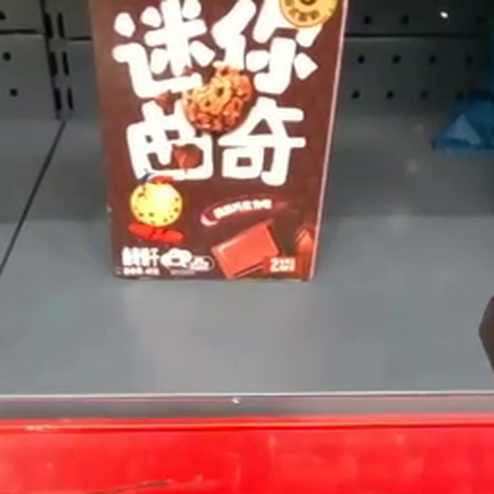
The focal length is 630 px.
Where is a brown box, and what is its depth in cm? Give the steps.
Pixel: (216, 53)
Endpoints: (103, 131), (330, 131)
Size in pixels = 330 - 103 = 227 px
Physical size ≈ 8.6 cm
Distance = focal length * physical size / size in pixels = 630 * 8.6 / 227 = 23.9 cm
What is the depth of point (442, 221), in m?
0.312
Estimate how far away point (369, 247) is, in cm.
29.5
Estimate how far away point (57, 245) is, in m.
0.303
